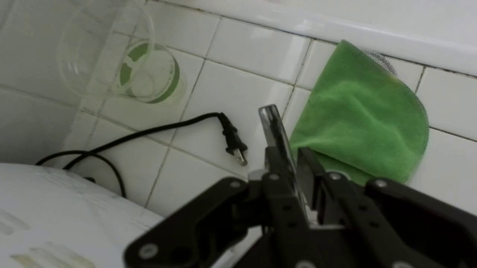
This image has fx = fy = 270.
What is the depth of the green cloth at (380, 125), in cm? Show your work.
Real size ≈ 11.6 cm
Edges: (309, 95), (427, 145)
Apparent size = √((427 - 309)² + (145 - 95)²) = 128 px
Distance from the camera = focal length · real size / apparent size = 270 · 11.6 / 128 = 24.5 cm
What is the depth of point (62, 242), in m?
0.17
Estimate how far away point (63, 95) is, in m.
0.34
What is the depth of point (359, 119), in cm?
25.2
